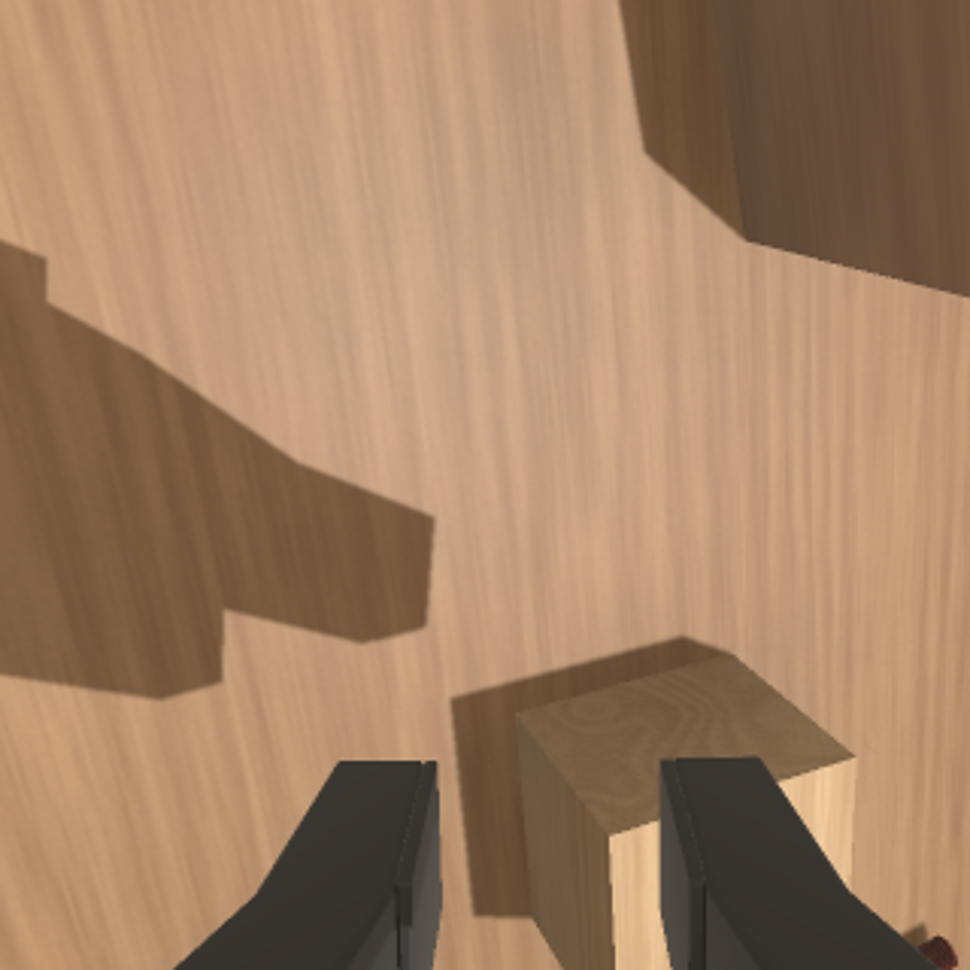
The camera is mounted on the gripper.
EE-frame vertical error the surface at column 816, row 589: Up 8 mm.
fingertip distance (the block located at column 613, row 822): 26 mm.
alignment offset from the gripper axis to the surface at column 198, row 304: Left 38 mm and up 49 mm.
